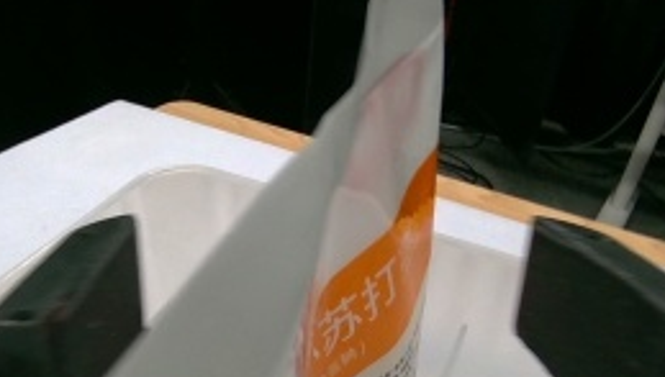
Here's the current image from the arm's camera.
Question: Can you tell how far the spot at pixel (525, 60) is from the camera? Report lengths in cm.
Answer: 157.0

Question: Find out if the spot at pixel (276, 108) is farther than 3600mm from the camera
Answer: Nope.

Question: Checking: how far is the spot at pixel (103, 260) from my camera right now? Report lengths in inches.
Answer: 3.0

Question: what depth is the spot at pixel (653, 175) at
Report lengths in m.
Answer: 1.861

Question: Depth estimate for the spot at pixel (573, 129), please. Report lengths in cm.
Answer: 193.0

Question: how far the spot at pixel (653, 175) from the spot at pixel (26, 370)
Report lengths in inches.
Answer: 81.9

